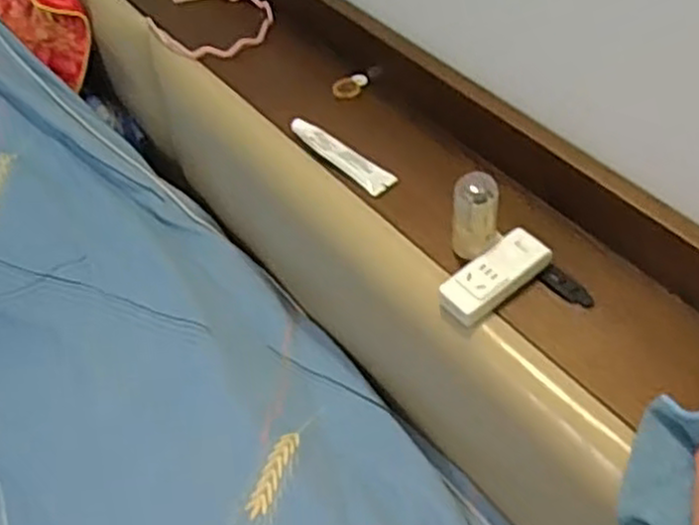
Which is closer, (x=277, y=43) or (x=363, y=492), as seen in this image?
(x=363, y=492)

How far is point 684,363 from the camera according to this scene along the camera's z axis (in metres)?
0.548

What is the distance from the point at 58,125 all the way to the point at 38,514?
20.41 inches

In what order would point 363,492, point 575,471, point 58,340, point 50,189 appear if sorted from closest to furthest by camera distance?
1. point 575,471
2. point 363,492
3. point 58,340
4. point 50,189

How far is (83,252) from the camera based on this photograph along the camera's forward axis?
922mm

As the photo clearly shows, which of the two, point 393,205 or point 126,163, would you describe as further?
point 126,163

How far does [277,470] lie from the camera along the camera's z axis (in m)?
0.687

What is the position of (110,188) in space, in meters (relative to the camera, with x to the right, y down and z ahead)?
(-0.302, -0.094, 0.967)

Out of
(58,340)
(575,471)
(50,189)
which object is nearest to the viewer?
(575,471)

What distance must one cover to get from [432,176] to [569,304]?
18.3 cm

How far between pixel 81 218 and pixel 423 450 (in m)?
0.516

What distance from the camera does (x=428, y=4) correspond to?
709mm

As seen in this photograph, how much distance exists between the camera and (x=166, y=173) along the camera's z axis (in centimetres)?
100.5

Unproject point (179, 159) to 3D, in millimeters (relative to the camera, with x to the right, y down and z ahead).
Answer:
(-220, -134, 993)

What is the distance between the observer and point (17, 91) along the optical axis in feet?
3.363

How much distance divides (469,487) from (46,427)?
418 millimetres

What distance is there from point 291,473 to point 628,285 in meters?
0.336

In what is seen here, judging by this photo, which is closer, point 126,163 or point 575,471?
point 575,471

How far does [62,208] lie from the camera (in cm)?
95.7

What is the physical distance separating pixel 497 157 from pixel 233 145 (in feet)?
0.988

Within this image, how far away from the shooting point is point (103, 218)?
94.3cm

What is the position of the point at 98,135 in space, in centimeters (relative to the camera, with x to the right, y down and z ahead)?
(-33.1, -16.7, 101.4)

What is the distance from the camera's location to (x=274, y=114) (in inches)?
30.09
